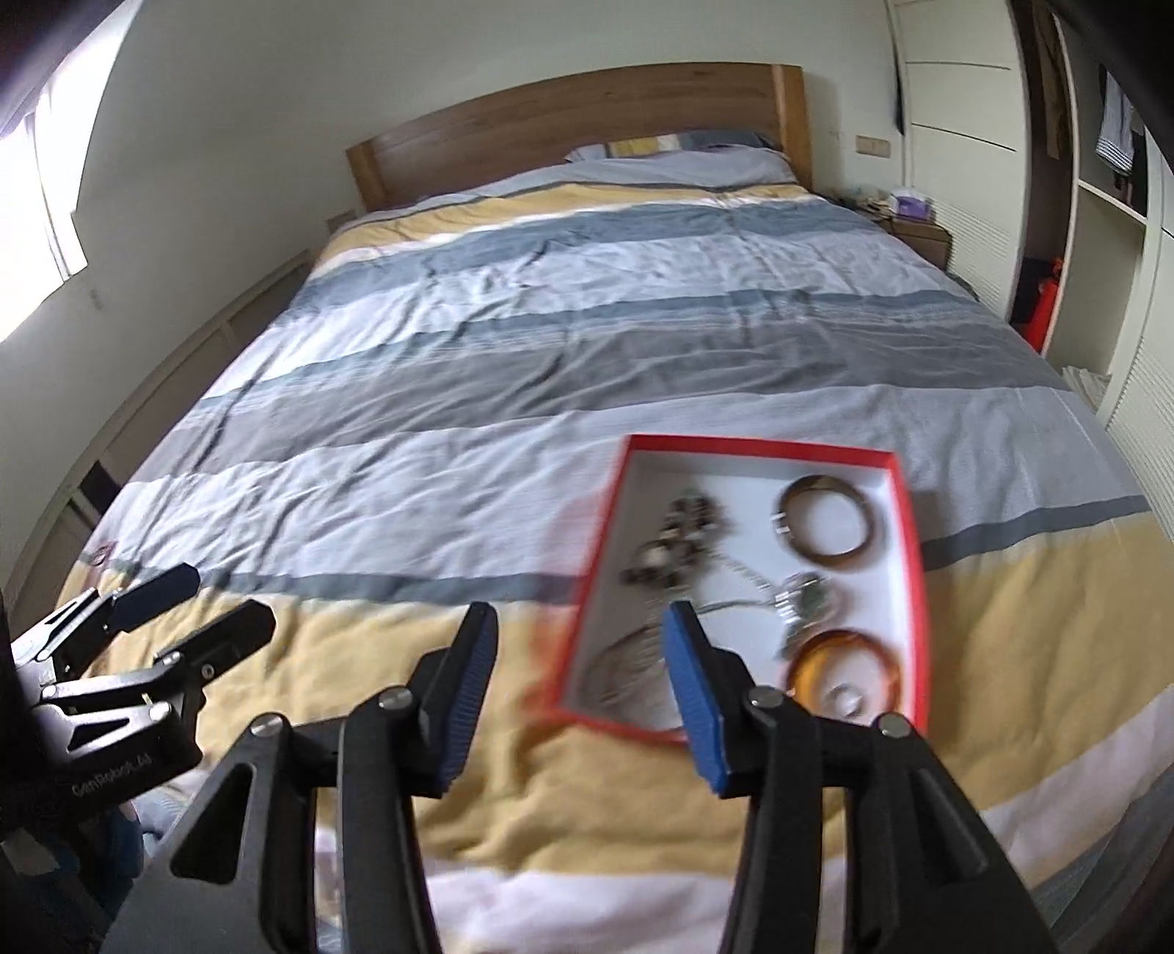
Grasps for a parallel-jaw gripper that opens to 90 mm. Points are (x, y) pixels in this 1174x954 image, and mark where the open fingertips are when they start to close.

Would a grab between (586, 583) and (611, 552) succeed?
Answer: No

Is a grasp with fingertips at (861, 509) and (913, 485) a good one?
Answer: Yes

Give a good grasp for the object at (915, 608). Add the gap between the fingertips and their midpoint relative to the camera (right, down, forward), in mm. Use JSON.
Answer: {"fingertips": [[579, 564], [619, 570]], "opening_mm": 27, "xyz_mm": [12, 47, 288]}

